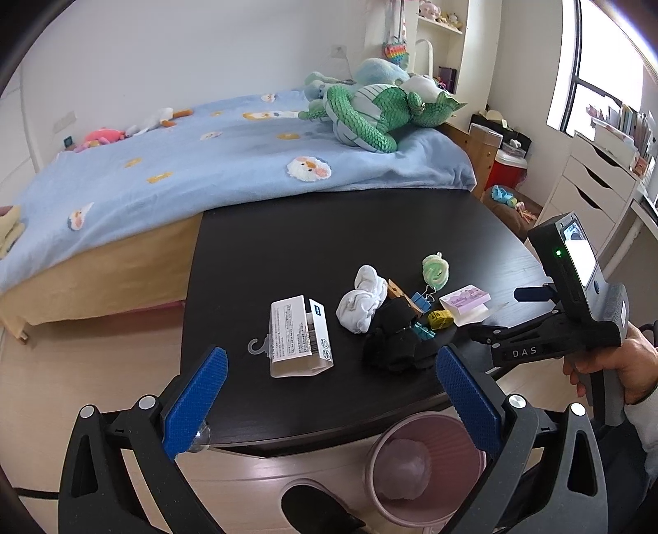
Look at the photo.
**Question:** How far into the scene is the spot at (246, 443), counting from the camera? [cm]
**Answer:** The depth is 18.1 cm.

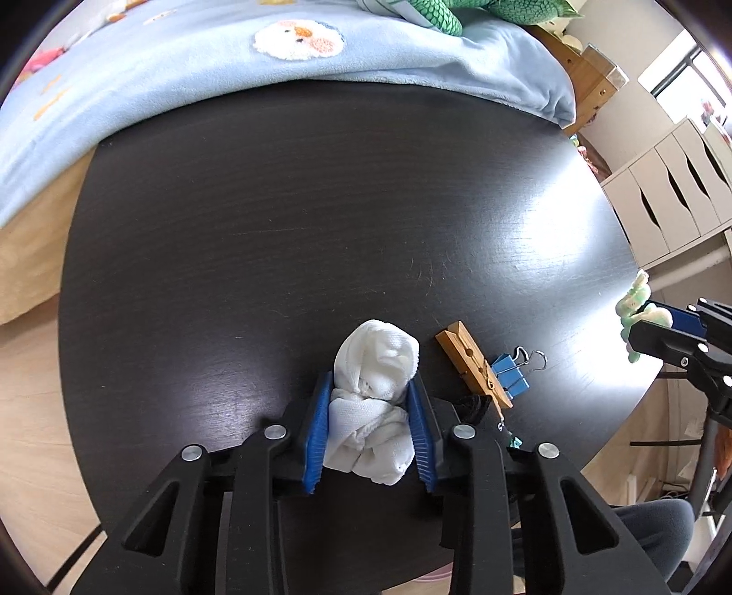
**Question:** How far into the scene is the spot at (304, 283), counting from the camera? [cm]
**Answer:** The depth is 14.2 cm.

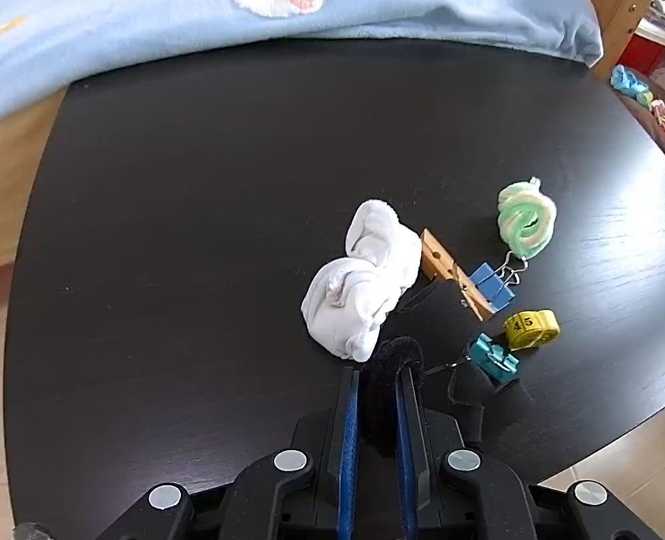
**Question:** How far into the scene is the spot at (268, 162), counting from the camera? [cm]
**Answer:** The depth is 25.0 cm.

